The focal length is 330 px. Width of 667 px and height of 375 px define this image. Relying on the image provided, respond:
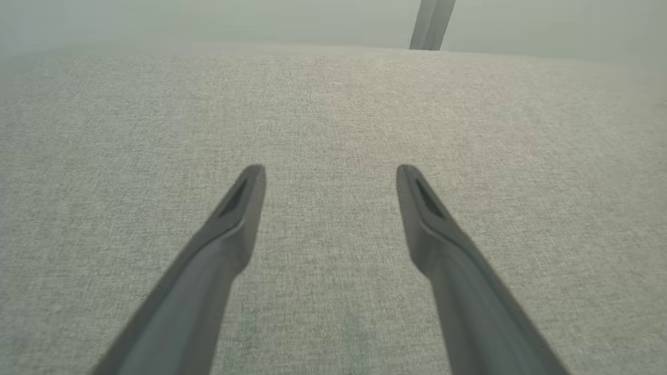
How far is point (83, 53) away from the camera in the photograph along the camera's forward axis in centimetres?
31.8

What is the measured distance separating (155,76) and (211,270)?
0.921 feet

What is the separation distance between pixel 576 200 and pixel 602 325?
8.5 centimetres

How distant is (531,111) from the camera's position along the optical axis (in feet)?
0.97

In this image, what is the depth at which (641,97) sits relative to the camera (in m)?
0.36

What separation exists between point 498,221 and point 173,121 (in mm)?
235

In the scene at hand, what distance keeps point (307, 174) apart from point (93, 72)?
0.798 ft

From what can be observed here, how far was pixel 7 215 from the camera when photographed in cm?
17.3

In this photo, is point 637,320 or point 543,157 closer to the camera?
point 637,320

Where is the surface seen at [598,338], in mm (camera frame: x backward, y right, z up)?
(-167, 130, -74)

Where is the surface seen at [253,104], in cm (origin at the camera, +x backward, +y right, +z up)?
(-26.2, -6.6, 6.8)

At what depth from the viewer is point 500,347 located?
0.06m

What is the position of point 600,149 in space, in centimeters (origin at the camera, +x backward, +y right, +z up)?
(-26.5, 21.7, 3.0)

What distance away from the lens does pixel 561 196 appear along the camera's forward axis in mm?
224

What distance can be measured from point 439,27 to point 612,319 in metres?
0.65

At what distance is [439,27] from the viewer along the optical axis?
67.2 centimetres

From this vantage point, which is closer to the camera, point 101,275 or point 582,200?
point 101,275

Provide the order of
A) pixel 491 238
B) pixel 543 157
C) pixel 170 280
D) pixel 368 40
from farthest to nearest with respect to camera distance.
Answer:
1. pixel 368 40
2. pixel 543 157
3. pixel 491 238
4. pixel 170 280

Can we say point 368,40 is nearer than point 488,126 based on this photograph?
No

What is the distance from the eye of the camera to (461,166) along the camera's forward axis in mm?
233

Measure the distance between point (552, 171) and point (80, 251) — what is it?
0.996ft

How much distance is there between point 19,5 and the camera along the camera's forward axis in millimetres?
525

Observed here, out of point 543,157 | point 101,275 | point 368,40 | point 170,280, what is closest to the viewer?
point 170,280
